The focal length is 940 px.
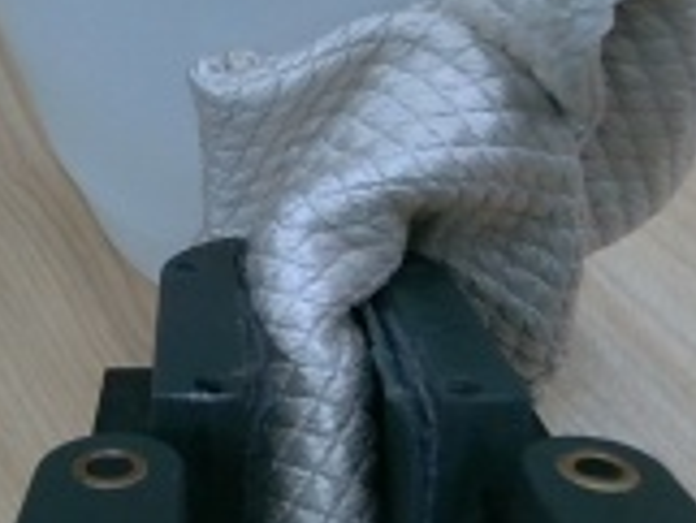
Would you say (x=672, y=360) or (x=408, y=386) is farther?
(x=672, y=360)

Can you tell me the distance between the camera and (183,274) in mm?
93

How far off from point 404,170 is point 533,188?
0.014 meters

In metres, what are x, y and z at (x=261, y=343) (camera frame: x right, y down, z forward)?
(-0.008, 0.008, 0.086)

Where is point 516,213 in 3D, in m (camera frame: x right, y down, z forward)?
(0.016, -0.005, 0.097)

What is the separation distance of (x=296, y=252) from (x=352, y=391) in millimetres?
14

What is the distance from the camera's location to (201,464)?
0.075m

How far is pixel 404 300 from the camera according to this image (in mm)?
91

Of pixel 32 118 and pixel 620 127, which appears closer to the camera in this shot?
pixel 620 127

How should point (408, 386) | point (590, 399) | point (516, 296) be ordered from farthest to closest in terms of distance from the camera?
point (590, 399) → point (516, 296) → point (408, 386)

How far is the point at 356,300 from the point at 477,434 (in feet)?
0.068

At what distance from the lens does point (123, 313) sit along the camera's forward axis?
0.521ft

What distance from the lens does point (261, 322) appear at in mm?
89

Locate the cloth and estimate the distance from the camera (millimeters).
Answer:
(469,175), 91 millimeters

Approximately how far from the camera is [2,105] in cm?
17.9

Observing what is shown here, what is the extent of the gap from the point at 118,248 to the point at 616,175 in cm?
8.9

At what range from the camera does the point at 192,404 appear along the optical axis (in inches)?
2.90

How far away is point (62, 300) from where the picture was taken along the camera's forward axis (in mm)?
160
